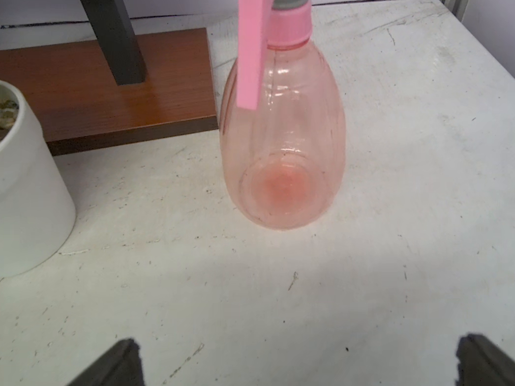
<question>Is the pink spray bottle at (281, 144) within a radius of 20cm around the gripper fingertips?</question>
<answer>Yes.</answer>
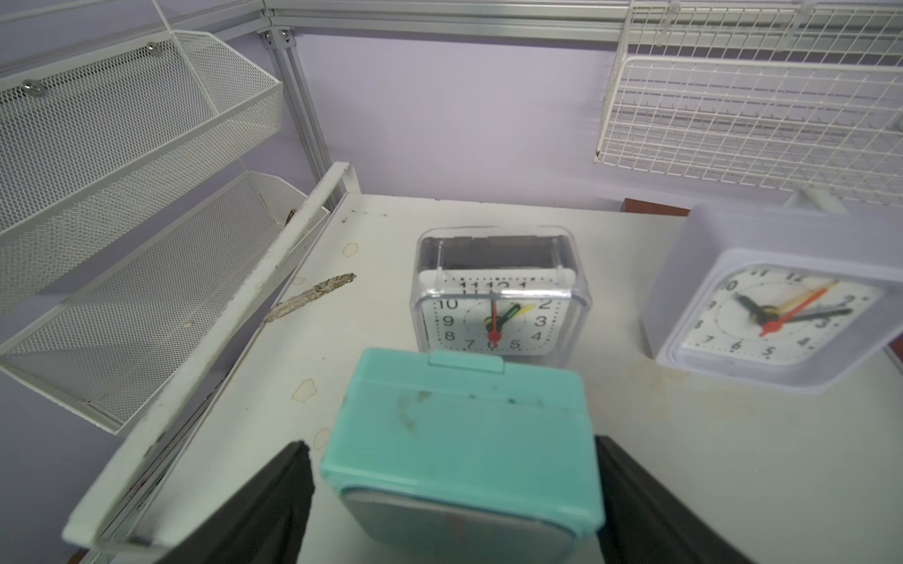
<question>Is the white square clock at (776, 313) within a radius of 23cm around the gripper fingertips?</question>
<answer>Yes.</answer>
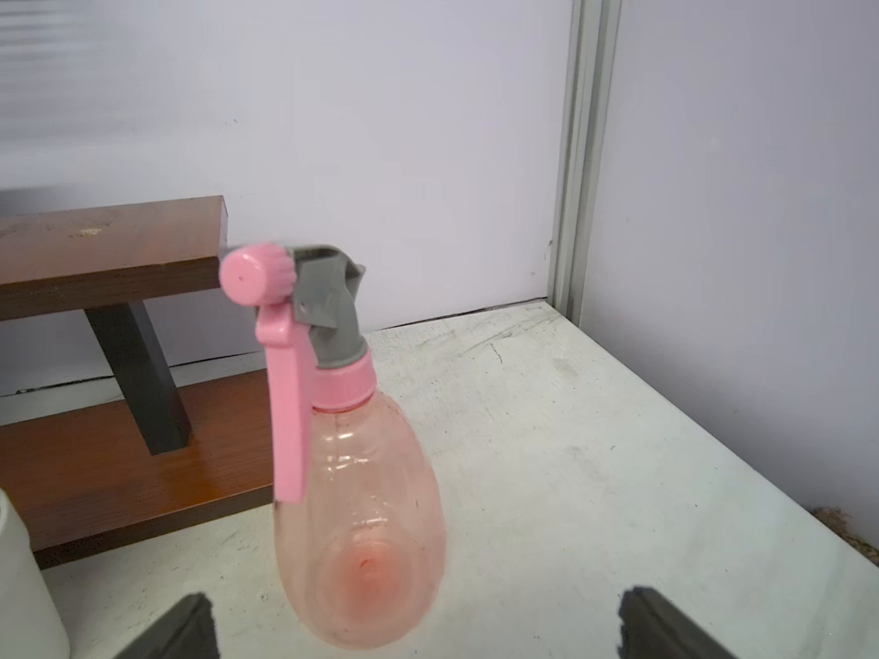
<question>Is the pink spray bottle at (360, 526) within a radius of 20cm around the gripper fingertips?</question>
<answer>Yes.</answer>
